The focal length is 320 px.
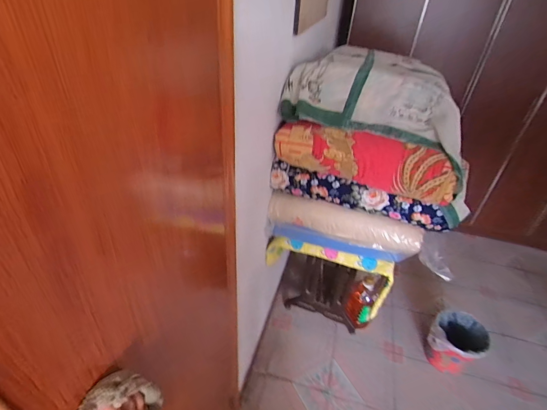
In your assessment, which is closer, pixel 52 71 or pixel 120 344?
pixel 52 71

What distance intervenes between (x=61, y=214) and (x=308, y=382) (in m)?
1.565

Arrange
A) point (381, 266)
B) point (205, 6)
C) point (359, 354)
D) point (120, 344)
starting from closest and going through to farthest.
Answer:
point (120, 344), point (205, 6), point (381, 266), point (359, 354)

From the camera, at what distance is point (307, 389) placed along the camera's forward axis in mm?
1485

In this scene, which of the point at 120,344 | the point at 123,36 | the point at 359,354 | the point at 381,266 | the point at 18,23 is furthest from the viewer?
the point at 359,354

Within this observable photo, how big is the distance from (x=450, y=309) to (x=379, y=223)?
1233 mm

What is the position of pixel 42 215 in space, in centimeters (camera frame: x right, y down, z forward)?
(-17.5, 0.8, 23.9)

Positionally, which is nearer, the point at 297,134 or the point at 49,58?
the point at 49,58

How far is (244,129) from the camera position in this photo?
1.027m

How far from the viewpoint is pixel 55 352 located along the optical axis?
284 millimetres

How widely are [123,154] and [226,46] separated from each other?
28.5cm

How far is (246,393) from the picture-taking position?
1.450 metres

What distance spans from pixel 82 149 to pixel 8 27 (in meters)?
0.096

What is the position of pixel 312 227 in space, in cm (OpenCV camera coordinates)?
(13.8, 7.8, 110.8)

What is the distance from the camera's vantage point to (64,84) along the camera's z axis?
235mm

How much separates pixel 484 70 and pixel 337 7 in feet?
3.817

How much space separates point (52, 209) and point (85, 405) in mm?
219

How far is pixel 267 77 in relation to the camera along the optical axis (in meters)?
0.947

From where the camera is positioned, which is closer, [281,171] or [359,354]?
[281,171]

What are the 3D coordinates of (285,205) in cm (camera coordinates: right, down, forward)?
(4.2, 0.1, 110.4)

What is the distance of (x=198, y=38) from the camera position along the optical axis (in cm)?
42.5

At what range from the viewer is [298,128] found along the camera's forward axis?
3.192 ft

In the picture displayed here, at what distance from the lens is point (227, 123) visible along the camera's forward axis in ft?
1.889
